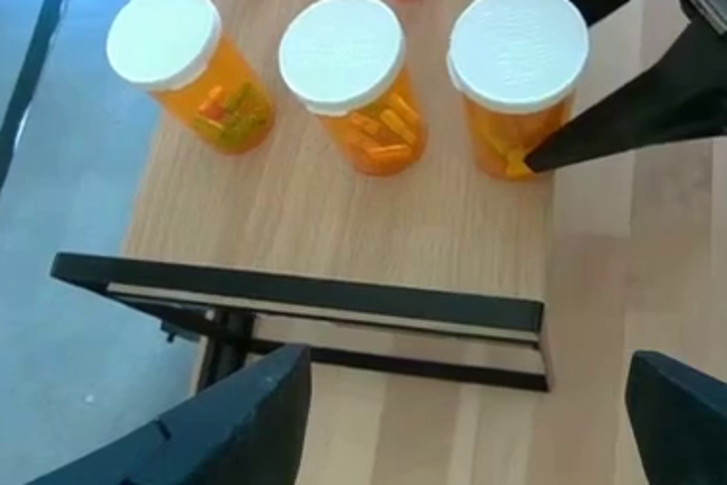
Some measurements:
Swiping the yellowish bottle at (173, 57) toward the gripper: left or right, from the camera's view?
right
Suppose the camera were aimed squarely at the white cap at (342, 43). Which way, right or left, should it pan to center the yellowish bottle at (173, 57)?
left
